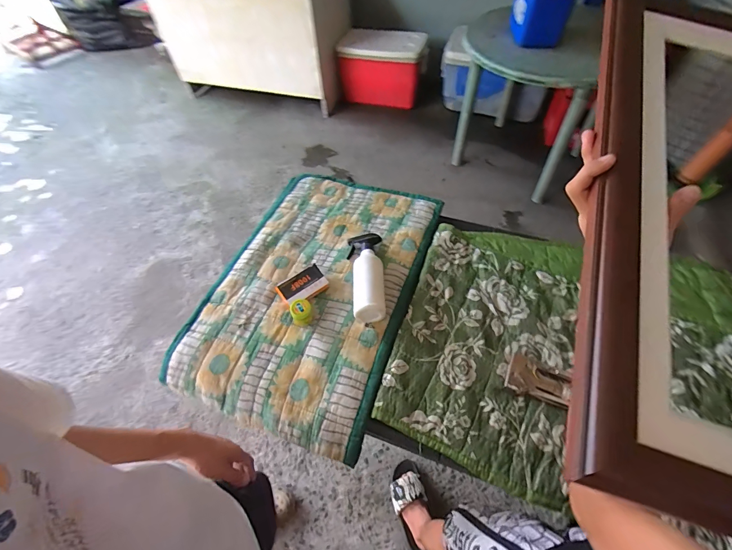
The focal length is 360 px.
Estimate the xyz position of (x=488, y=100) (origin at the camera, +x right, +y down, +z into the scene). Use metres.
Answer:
(0.828, -1.179, 2.402)

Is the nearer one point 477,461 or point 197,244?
point 477,461

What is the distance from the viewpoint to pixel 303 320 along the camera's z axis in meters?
0.752

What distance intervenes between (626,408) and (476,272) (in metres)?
0.621

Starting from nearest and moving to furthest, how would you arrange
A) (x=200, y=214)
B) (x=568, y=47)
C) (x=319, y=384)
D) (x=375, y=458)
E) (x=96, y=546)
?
(x=96, y=546) → (x=319, y=384) → (x=375, y=458) → (x=568, y=47) → (x=200, y=214)

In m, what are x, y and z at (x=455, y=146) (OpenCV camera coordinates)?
(0.540, -0.771, 2.136)

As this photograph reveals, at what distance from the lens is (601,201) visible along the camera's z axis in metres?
0.323

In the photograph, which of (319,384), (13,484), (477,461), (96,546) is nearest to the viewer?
(13,484)

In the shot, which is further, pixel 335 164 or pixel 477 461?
pixel 335 164

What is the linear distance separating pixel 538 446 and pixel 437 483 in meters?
0.745

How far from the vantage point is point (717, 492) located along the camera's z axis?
0.758 feet

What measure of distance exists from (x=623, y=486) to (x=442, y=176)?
2098mm

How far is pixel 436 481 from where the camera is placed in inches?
49.09

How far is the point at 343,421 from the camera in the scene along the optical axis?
668mm

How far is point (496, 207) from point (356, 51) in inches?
58.75

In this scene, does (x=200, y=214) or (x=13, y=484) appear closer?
(x=13, y=484)

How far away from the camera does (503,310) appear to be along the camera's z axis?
31.19 inches

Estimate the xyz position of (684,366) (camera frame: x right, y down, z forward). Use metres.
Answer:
(0.631, 0.180, 0.703)

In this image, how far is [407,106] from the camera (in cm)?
260.0

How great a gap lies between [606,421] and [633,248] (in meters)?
0.147

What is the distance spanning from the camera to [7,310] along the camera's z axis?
1797 millimetres

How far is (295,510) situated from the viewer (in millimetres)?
1211

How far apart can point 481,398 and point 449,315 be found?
0.185m
